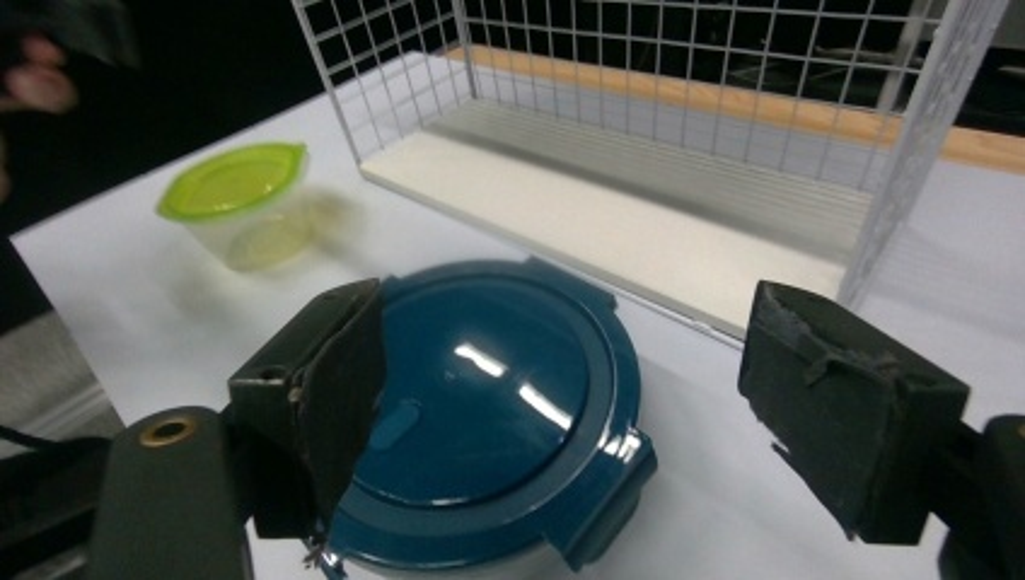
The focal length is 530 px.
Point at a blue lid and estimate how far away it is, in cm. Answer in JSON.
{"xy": [504, 428], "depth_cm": 19.0}
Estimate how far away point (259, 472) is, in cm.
6.8
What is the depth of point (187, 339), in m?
0.355
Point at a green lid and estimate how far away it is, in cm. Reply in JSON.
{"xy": [233, 182], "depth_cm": 39.0}
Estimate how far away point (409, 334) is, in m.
0.232
